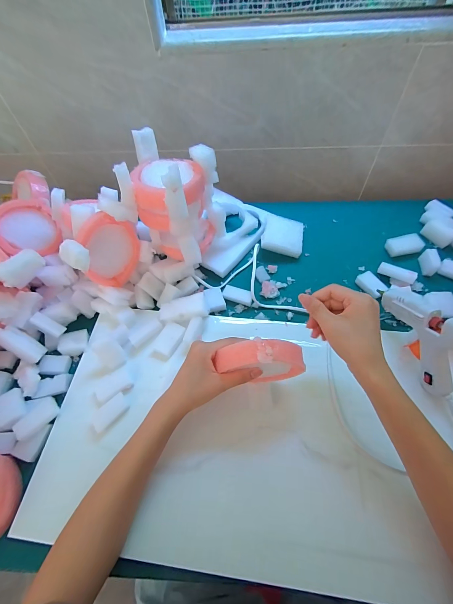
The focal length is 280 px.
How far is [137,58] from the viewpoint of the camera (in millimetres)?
494

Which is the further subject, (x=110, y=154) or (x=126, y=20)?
(x=110, y=154)

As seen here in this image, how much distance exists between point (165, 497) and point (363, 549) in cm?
21.6

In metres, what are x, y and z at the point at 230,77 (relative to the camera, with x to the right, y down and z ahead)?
(0.007, -0.418, 0.513)

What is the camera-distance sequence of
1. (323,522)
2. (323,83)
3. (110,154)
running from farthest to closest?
1. (110,154)
2. (323,83)
3. (323,522)

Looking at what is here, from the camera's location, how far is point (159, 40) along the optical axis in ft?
1.560

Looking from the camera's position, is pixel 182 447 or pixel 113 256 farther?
pixel 113 256

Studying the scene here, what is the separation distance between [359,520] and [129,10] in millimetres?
782

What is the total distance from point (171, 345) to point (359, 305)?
0.258 m

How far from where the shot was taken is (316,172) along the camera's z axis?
66.9 cm

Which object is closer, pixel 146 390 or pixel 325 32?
pixel 146 390

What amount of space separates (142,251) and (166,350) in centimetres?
16.7

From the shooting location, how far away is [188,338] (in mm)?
408

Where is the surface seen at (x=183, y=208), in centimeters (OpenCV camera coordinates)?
(-5.5, -11.9, 35.2)

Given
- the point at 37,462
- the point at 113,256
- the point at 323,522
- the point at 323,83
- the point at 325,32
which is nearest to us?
the point at 323,522

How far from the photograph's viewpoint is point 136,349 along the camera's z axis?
0.410 m

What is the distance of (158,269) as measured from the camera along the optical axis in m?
0.449

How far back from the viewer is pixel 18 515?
0.317m

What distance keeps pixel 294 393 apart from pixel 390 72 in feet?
1.923

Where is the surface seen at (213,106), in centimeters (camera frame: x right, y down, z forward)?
(-2.6, -39.2, 55.3)

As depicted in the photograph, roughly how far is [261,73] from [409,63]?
0.256 m

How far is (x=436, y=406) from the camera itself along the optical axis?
1.141ft

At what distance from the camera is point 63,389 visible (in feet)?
1.289
